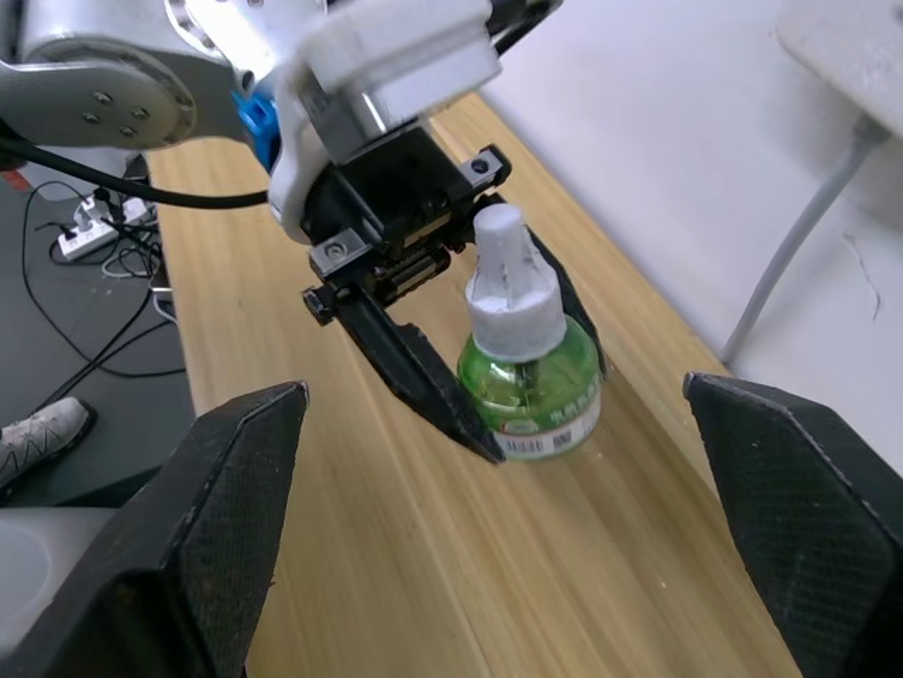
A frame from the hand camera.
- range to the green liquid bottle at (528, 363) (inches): 6.4
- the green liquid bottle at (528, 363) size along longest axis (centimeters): 6.3
